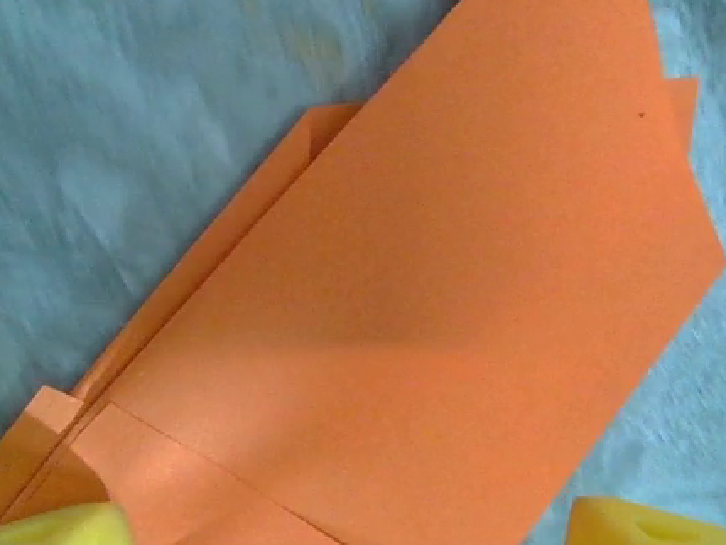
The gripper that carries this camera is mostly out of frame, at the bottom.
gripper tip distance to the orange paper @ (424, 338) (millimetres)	34
